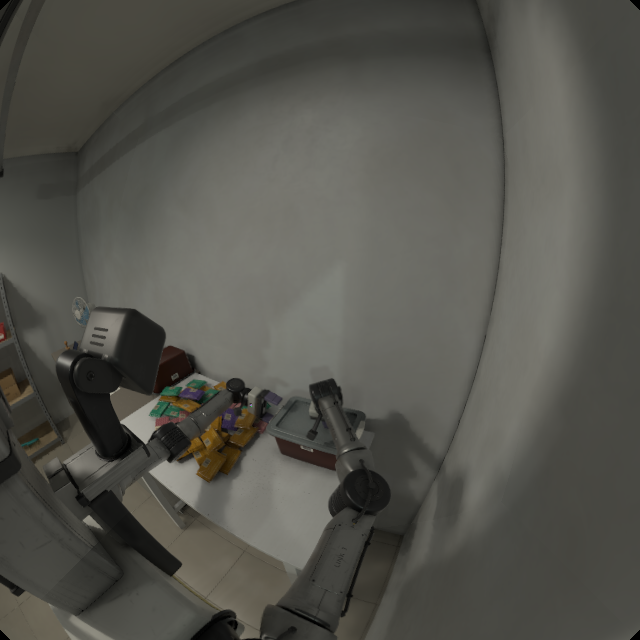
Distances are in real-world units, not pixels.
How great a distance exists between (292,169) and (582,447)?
3.241 ft

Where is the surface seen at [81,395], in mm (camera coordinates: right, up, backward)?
(-221, -70, -172)

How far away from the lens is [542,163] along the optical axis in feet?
0.97

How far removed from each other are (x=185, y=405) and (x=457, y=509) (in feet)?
3.51

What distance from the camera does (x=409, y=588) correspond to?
20.80 inches

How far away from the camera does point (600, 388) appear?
149mm

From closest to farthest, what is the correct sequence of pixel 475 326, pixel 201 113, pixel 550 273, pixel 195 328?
pixel 550 273
pixel 475 326
pixel 201 113
pixel 195 328

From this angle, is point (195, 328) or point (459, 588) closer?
point (459, 588)

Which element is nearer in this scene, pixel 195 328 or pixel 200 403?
pixel 200 403

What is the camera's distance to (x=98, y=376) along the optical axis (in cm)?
18.8

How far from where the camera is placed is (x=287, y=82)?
697 mm

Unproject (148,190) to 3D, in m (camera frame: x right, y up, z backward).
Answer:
(-0.954, 0.720, -1.160)

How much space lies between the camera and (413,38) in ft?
1.56

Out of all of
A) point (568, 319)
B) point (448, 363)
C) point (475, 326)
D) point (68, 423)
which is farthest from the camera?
point (68, 423)

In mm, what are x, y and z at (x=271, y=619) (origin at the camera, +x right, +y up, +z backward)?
(-61, -379, -181)

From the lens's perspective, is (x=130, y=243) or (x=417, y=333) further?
(x=130, y=243)

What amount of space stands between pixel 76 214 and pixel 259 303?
251.6 centimetres

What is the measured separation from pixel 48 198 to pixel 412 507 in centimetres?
373.8

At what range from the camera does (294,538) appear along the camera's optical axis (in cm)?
56.6

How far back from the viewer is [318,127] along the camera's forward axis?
72.6 centimetres

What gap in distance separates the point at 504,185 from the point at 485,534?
0.83m

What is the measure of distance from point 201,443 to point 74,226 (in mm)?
2621

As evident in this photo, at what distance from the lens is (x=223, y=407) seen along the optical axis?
0.85 meters
